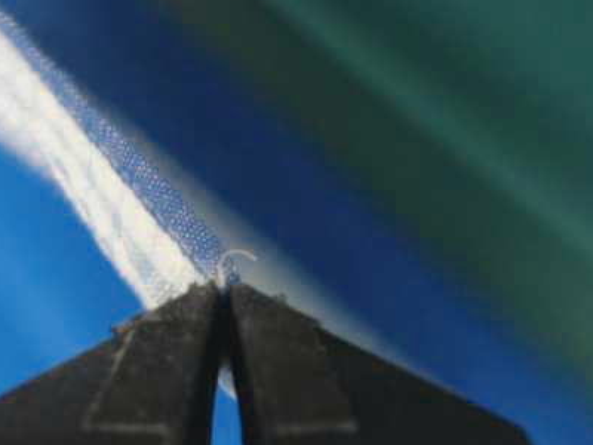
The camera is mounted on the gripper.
The spot at pixel (68, 282) lies at roughly 16.1 in from the camera.
Comparing the spot at pixel (285, 217) with the spot at pixel (338, 427), the object at greater depth is the spot at pixel (285, 217).
In the real scene, the spot at pixel (338, 427) and the spot at pixel (285, 217) are separated by 13.5 in, point to point.
Looking at the spot at pixel (186, 427) and the spot at pixel (317, 333), what sits nearer the lens is the spot at pixel (186, 427).
The spot at pixel (316, 252) appears at a camera distance of 16.7 in.
A string stretched from the spot at pixel (125, 350) to the spot at pixel (186, 427) would measure 0.7 in.
The distance from the camera to the spot at pixel (125, 350) is 4.4 in.
